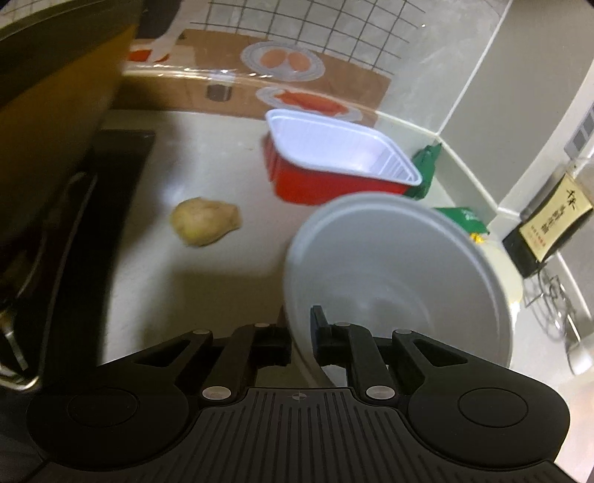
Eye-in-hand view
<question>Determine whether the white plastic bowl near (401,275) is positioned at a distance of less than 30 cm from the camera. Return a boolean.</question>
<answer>true</answer>
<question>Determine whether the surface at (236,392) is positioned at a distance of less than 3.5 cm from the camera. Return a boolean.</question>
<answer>false</answer>
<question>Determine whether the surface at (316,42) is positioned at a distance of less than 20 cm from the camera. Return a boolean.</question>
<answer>false</answer>
